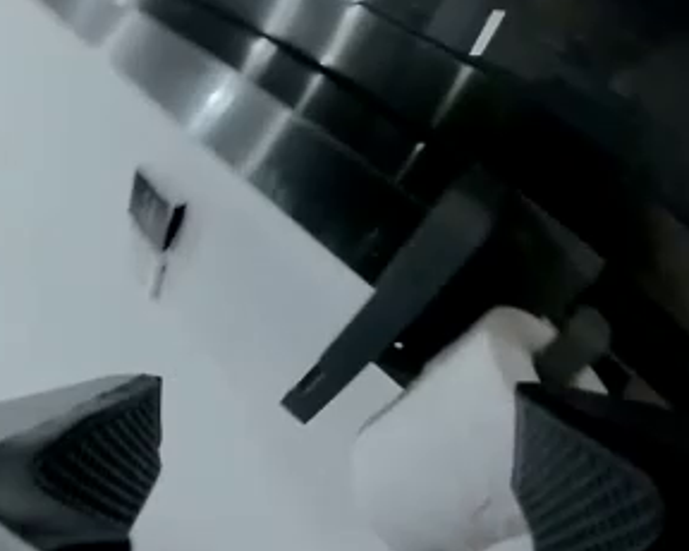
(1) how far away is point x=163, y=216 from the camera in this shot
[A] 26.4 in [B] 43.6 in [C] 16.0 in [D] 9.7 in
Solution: C
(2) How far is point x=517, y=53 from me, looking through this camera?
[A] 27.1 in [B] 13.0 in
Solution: B
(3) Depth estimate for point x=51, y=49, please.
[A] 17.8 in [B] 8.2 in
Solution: A
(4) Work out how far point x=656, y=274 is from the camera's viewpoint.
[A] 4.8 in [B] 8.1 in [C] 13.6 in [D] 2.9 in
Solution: C
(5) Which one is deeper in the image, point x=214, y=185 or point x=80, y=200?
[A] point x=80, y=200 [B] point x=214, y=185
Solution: A
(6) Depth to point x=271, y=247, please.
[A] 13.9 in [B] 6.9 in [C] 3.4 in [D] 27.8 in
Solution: A
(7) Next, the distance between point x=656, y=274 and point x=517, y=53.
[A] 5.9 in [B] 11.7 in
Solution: B
